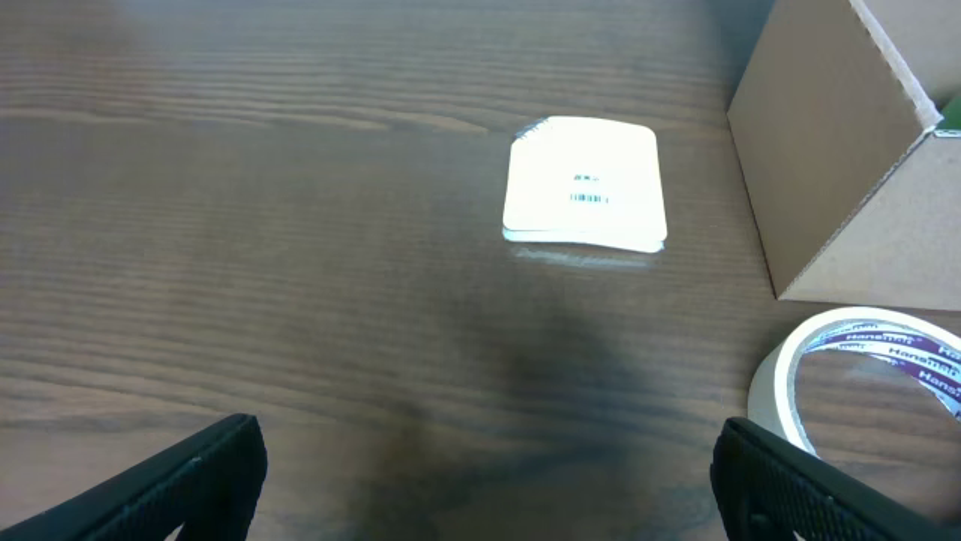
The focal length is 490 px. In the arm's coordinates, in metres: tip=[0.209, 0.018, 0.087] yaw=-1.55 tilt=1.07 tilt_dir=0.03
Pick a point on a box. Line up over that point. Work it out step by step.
Box: at (849, 157)
Spot straight below the gripper: (488, 521)
Gap right in the picture ≈ 0.133 m
Gap up in the picture ≈ 0.108 m
Picture right, in the arm's axes = (cos(yaw), sin(yaw)) = (cos(-1.55), sin(-1.55)) = (0.021, -1.000)
Picture up, in the arm's axes = (-sin(yaw), cos(yaw)) = (1.000, 0.021)
Move = gap right · picture right + gap up · picture up = 0.133 · (0.021, -1.000) + 0.108 · (1.000, 0.021) = (0.111, -0.131) m
Goal = tip + move = (0.209, 0.018) + (0.111, -0.131) = (0.320, -0.113) m
Distance to move = √(0.111² + (-0.131)²) = 0.172 m
Lined up before the move (within 0.02 m)? 0.172 ≥ 0.02, so no
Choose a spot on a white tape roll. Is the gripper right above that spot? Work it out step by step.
White tape roll: at (882, 332)
Spot straight below the gripper: (488, 521)
Gap right in the picture ≈ 0.157 m
Gap up in the picture ≈ 0.064 m
Picture right, in the arm's axes = (cos(yaw), sin(yaw)) = (cos(-1.55), sin(-1.55)) = (0.021, -1.000)
Picture up, in the arm's axes = (-sin(yaw), cos(yaw)) = (1.000, 0.021)
Move = gap right · picture right + gap up · picture up = 0.157 · (0.021, -1.000) + 0.064 · (1.000, 0.021) = (0.067, -0.156) m
Goal = tip + move = (0.209, 0.018) + (0.067, -0.156) = (0.276, -0.138) m
Distance to move = √(0.067² + (-0.156)²) = 0.170 m
Lined up (within 0.02 m)? 0.170 ≥ 0.02, so no
